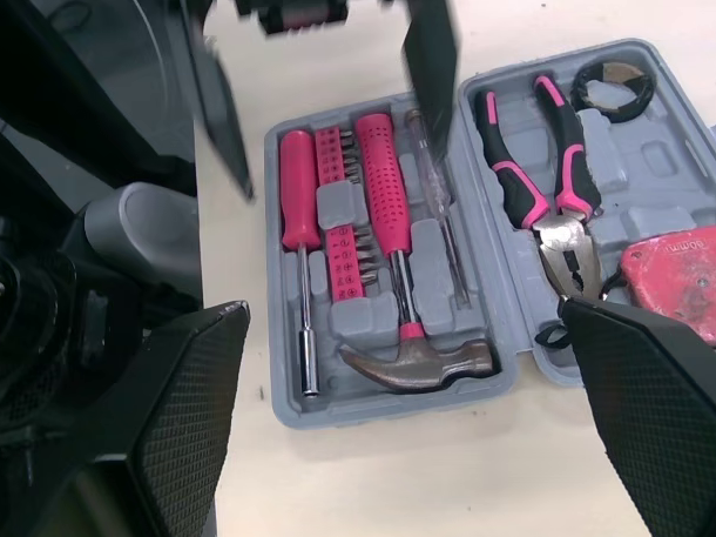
Find the real distance, not the image one, between the spot at (229, 111) and the spot at (302, 465). (in mm) 169 mm
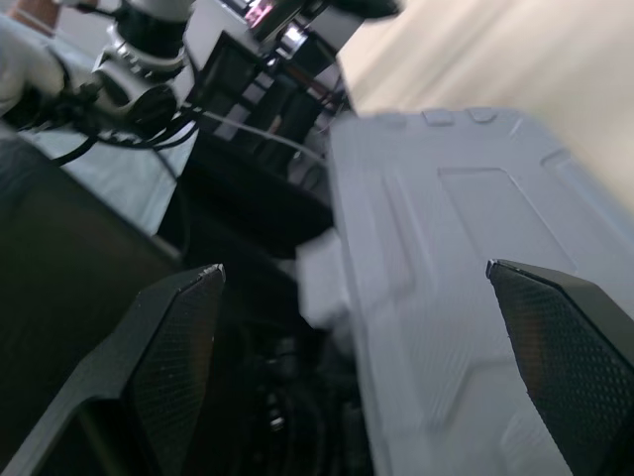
Find the real distance, not the image one, between the spot at (581, 461) and the spot at (129, 322). (in mm) 84 mm
